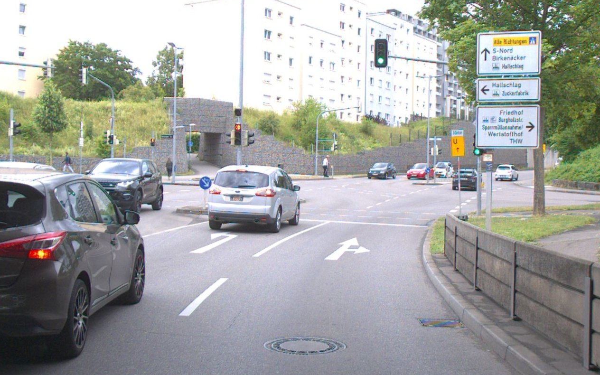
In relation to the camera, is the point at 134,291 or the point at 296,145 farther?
the point at 296,145

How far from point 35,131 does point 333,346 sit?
60.9 m

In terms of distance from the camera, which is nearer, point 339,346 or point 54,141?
point 339,346

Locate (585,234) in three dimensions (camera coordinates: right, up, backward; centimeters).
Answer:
(682, -107, -1822)

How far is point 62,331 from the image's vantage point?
6.07m

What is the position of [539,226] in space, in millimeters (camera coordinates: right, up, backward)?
(6415, -985, -20381)

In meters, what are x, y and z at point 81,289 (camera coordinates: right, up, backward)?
(-1.86, -0.83, -6.59)

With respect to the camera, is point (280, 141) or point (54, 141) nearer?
point (54, 141)

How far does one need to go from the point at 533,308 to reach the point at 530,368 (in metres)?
1.21

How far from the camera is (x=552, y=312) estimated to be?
22.8 feet

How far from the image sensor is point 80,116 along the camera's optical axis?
224 ft

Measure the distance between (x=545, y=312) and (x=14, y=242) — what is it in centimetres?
468

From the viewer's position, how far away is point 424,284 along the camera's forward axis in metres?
11.5

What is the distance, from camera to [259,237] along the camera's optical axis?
18342 millimetres

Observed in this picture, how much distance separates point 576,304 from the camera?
639 centimetres

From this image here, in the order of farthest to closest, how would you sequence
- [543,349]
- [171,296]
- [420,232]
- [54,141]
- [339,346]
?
[54,141] > [420,232] > [171,296] > [339,346] > [543,349]

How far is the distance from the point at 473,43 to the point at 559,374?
54.4 ft

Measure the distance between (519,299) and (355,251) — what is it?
8.06m

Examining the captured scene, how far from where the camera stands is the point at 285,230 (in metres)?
20.7

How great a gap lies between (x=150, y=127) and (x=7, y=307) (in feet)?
208

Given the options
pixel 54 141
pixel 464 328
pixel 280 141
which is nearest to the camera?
pixel 464 328

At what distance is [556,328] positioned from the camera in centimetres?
685

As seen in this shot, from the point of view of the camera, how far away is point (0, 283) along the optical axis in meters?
5.71
